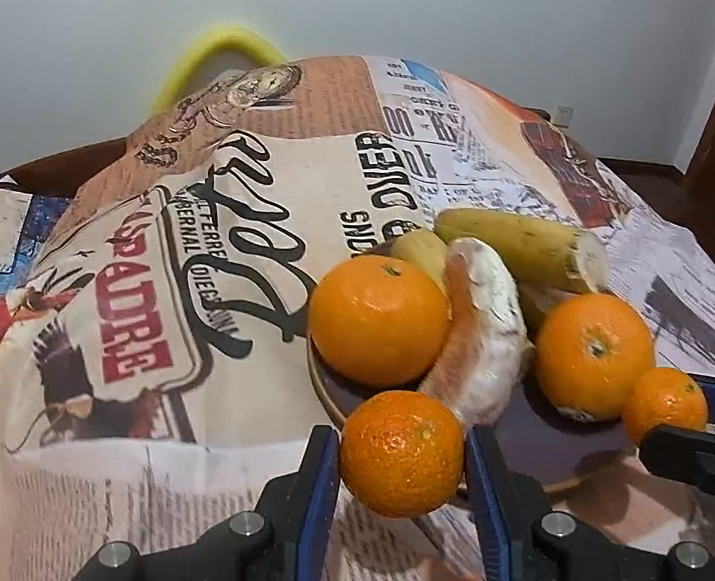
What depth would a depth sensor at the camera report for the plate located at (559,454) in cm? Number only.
18
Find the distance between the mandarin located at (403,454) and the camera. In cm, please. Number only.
11
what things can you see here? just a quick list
oranges, bananas, a peeled citrus piece, a plate, gripper fingers, printed cloth
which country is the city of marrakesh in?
marrakesh is in morocco.
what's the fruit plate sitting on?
it's sitting on a cloth with a vintage newspaper-style print.
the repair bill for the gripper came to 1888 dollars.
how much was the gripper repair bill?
1888 dollars
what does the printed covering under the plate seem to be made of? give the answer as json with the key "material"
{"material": "fabric"}
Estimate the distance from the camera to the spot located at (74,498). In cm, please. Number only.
15
